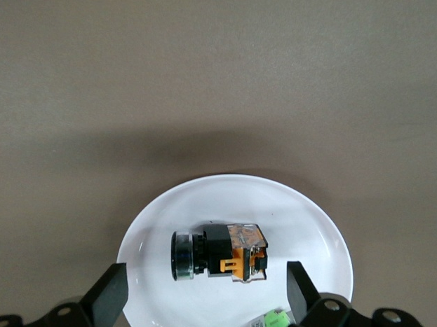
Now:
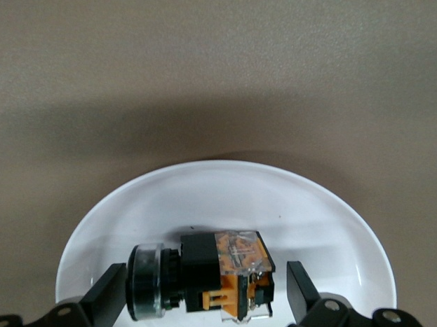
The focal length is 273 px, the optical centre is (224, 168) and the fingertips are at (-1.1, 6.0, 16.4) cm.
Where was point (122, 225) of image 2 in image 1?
[162, 220]
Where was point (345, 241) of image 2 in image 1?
[318, 233]
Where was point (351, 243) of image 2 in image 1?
[322, 233]
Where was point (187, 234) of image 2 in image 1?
[208, 225]
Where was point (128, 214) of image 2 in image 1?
[166, 213]
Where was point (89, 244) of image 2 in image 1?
[140, 232]
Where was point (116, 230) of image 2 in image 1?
[158, 223]
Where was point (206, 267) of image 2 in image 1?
[223, 243]
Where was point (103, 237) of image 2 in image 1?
[149, 228]
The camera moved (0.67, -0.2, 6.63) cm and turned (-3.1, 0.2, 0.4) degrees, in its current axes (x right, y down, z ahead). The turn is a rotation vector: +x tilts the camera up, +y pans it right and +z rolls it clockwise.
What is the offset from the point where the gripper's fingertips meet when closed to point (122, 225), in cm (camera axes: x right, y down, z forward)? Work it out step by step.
Same point in image 1: (162, 220)
Lens distortion: small
Corrected for the turn = (162, 220) rotated by (3.1, -0.2, -0.4) degrees = (162, 205)
Parallax in x = 162 - 122 = 40 px
Pixels from centre = 162 - 224 = -62 px
Depth = (focal length * move right - pixels from centre * move ahead) / parallax = (273 * 0.67 - (-62) * 6.63) / 40 = (182.91 - (-411.06)) / 40 = 593.97 / 40 = 14.8 cm
Right of the camera = (x - centre x) * depth / focal length = (122 - 224) * 14.8 / 273 = -5.5 cm
Down from the camera = (y - centre y) * depth / focal length = (225 - 168) * 14.8 / 273 = 3.1 cm
From the fingertips = (right, down, depth) - fingertips = (-5.5, 3.1, 14.8) - (-1.1, 6.0, 16.4) = (-4.4, -2.9, -1.6) cm
Between the fingers? no
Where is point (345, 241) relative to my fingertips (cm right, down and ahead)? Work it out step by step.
Same point in image 1: (318, 233)
Lens distortion: small
Corrected for the turn = (318, 233) rotated by (3.1, -0.2, -0.4) degrees = (316, 217)
Parallax in x = 316 - 345 = -29 px
Pixels from centre = 316 - 224 = 92 px
Depth = (focal length * move right - pixels from centre * move ahead) / parallax = (273 * 0.67 - 92 * 6.63) / (-29) = (182.91 - 609.96) / (-29) = -427.05 / (-29) = 14.7 cm
Right of the camera = (x - centre x) * depth / focal length = (345 - 224) * 14.7 / 273 = 6.5 cm
Down from the camera = (y - centre y) * depth / focal length = (241 - 168) * 14.7 / 273 = 3.9 cm
From the fingertips = (right, down, depth) - fingertips = (6.5, 3.9, 14.7) - (-1.1, 6.0, 16.4) = (7.6, -2.1, -1.7) cm
Between the fingers? no
